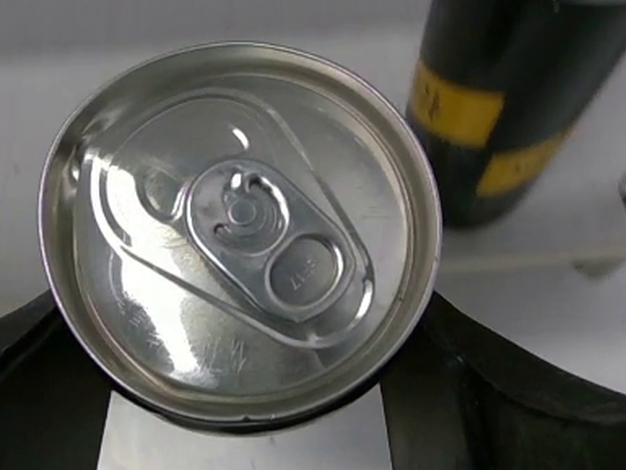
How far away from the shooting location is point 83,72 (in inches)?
11.65

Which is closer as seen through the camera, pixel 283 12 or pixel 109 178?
pixel 109 178

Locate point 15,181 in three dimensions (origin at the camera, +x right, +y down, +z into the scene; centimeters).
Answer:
(-13.0, -2.3, 27.0)

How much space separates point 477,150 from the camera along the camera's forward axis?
0.680 feet

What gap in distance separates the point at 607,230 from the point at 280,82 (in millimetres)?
202

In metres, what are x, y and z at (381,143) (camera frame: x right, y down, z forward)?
(0.012, -0.017, 0.116)

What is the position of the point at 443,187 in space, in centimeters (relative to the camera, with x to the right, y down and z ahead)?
(4.7, -1.8, 23.8)

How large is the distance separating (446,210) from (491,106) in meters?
0.072

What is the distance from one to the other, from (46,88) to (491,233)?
212mm

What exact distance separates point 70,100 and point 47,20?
0.054 meters

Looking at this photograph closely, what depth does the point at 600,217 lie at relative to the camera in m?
0.275

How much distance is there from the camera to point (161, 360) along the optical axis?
87 millimetres

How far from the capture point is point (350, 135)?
117 millimetres

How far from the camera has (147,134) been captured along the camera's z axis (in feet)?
0.370

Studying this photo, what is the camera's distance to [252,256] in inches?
4.19

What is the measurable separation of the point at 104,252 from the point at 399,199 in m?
0.052

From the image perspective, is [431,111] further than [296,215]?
Yes

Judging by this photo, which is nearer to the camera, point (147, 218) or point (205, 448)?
point (205, 448)

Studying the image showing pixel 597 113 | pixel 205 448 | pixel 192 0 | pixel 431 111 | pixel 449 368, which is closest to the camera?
pixel 205 448

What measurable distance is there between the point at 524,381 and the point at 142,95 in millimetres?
79

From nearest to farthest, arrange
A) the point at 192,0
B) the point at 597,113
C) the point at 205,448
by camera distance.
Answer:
the point at 205,448
the point at 597,113
the point at 192,0

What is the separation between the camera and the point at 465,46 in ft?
0.570

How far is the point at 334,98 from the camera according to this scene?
0.118 m
